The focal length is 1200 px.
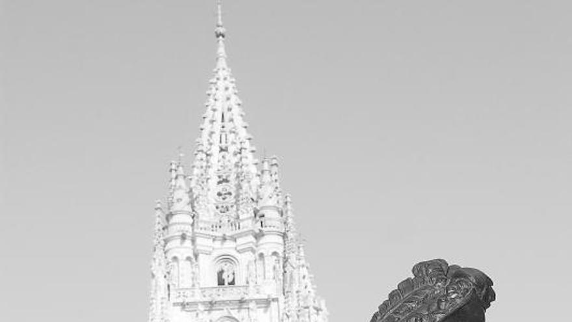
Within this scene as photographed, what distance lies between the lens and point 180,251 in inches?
2392

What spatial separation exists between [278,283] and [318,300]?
27.3 feet

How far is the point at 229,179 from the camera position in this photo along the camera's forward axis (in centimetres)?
6481

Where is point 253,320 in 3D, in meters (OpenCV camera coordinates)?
(-1.54, 7.63, 57.31)

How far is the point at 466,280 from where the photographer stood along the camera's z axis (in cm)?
248

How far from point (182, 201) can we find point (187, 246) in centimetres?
276

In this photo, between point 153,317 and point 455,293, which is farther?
point 153,317

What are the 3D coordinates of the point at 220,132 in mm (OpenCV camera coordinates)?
(-3702, -1621, 67750)

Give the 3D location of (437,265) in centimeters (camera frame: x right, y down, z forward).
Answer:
(33, 22, 256)

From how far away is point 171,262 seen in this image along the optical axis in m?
60.5

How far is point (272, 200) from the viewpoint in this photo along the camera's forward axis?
63.2 m

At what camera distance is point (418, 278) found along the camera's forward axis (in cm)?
259

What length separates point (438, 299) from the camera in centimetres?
245

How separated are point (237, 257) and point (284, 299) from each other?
3.30m

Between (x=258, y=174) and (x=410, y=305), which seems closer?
(x=410, y=305)

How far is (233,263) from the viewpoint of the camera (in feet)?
200

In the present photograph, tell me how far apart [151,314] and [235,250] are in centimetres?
594

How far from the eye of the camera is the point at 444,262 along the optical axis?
8.34ft

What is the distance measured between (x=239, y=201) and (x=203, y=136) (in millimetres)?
5588

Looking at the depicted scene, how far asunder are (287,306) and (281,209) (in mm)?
7167
